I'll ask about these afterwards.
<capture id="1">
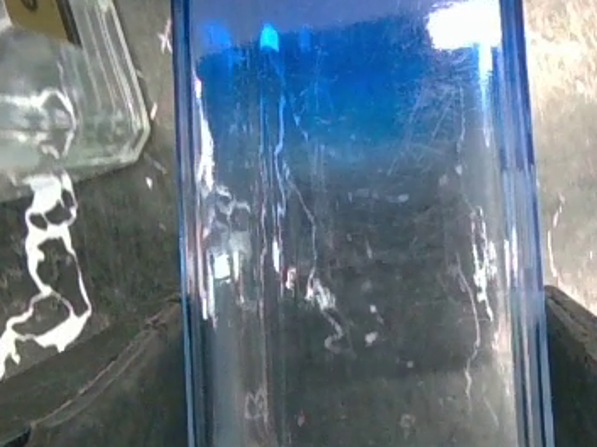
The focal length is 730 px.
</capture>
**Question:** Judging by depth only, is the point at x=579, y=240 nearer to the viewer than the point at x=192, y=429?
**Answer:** no

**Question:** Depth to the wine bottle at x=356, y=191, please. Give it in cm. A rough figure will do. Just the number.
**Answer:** 12

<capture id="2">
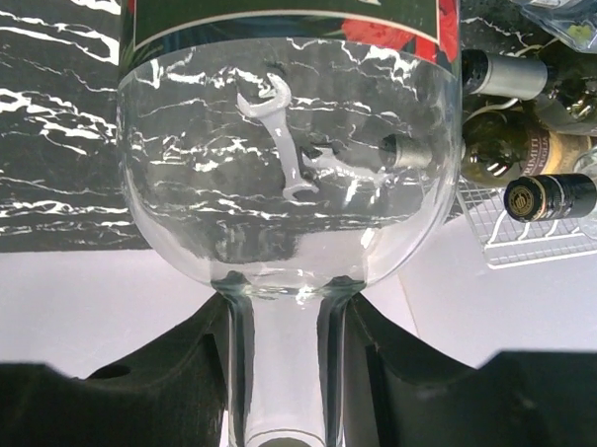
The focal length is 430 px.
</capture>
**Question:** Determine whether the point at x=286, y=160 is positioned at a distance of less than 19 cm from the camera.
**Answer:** yes

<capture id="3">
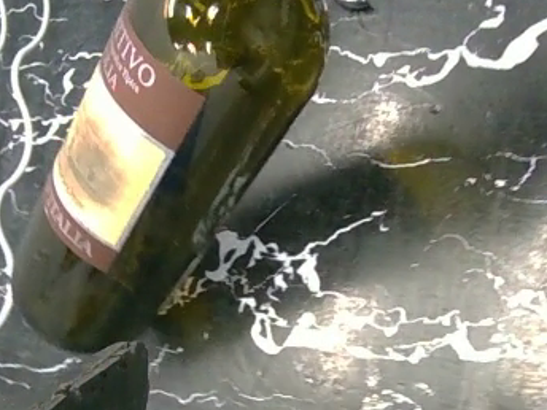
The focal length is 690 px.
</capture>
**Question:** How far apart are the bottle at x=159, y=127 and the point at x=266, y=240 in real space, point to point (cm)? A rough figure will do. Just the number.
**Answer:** 12

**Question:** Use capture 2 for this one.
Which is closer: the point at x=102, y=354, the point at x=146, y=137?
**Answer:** point at x=146, y=137

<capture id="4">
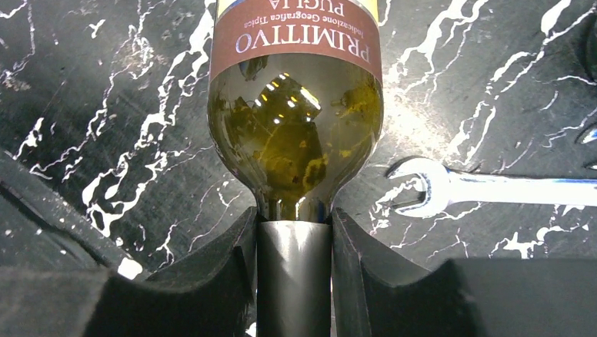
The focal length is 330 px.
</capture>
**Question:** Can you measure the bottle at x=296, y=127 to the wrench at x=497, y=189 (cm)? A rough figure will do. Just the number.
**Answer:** 19

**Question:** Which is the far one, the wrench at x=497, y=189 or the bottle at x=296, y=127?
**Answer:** wrench

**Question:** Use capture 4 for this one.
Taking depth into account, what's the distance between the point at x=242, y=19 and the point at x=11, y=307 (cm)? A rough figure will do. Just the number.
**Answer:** 11

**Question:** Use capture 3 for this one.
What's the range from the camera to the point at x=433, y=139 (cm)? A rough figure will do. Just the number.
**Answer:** 32

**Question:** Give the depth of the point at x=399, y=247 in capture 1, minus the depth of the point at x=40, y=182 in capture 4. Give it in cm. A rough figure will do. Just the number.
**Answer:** -16

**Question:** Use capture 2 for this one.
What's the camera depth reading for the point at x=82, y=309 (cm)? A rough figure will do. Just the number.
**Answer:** 52

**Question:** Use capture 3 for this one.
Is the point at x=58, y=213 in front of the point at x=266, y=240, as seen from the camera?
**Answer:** yes

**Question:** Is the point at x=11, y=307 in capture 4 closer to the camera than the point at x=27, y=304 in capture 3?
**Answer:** yes

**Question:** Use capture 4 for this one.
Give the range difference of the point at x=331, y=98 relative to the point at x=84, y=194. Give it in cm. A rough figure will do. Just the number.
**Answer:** -16

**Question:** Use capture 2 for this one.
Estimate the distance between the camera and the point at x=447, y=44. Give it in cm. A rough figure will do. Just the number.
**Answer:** 9

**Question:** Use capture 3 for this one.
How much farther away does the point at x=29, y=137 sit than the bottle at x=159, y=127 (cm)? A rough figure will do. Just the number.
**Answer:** 22

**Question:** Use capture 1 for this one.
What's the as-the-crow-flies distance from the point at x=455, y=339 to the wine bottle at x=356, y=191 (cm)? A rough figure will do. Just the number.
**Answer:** 3

